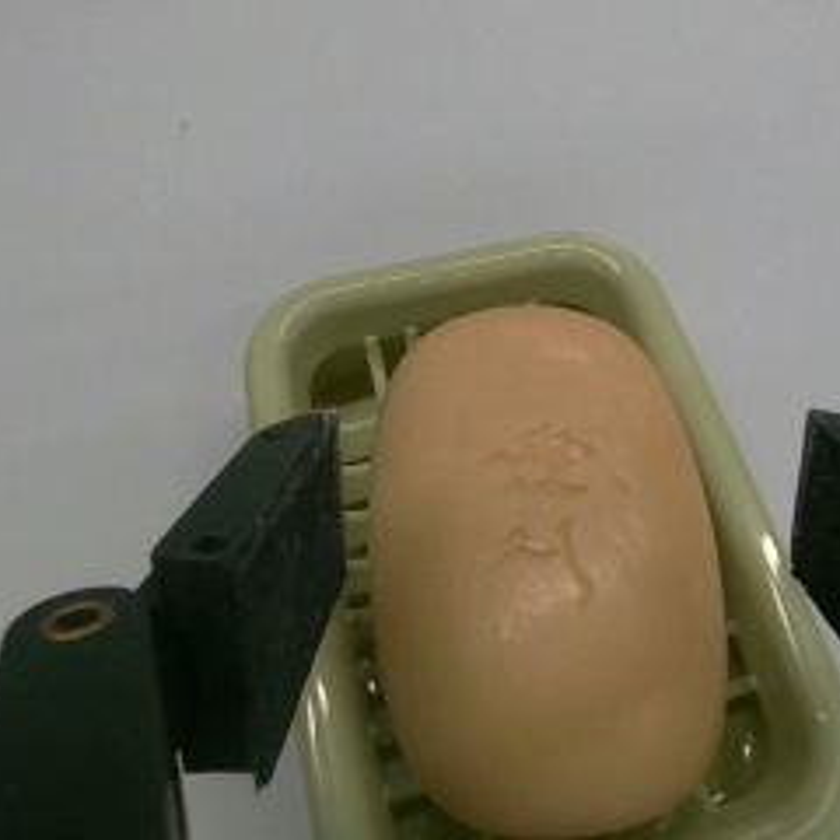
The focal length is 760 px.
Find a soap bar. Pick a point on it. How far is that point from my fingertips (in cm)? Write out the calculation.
Where the fingertips would meet: at (555, 470), depth ≈ 11.4 cm
Soap bar: at (544, 544), depth ≈ 11.0 cm
Forward = object depth - fingertip depth = 11.0 - 11.4 = -0.4 cm
Right of the fingertips ≈ -0.2 cm
Down from the fingertips ≈ 1.0 cm
Distance = √(forward² + right² + down²) = √((-0.4)² + (-0.2)² + 1.0²) = 1.1 cm
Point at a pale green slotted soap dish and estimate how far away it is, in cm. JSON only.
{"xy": [334, 341], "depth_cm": 15.5}
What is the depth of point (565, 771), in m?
0.102
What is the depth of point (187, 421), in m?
0.173
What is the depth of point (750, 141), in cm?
21.4
